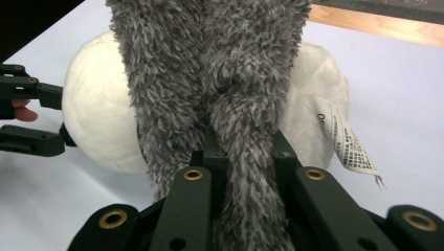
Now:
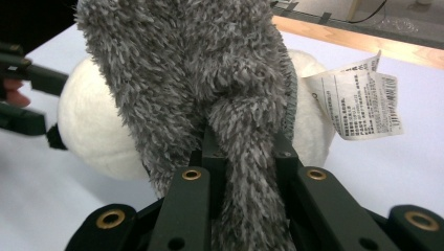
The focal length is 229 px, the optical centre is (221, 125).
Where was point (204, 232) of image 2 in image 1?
on the gripper
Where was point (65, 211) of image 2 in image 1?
[74, 207]
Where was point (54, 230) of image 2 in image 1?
[66, 225]
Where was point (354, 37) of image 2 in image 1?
[354, 17]
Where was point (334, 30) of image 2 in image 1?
[334, 11]
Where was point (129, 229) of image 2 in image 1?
on the gripper
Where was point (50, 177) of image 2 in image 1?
[58, 175]
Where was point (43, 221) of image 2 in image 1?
[55, 216]
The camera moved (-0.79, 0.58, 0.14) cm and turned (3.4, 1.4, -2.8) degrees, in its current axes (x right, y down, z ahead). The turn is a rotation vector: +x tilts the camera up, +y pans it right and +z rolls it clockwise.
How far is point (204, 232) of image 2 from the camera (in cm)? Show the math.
In image 1: it moves with the camera, so can't triangulate
Depth: about 5.0 cm
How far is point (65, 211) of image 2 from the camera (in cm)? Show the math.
In image 1: (74, 207)
Lens distortion: small
Without the rotation = (74, 207) rotated by (-3.4, -1.4, 2.8) degrees = (58, 216)
Shift in x = 58 - 65 = -7 px, too small to triangulate
Depth: about 23.4 cm
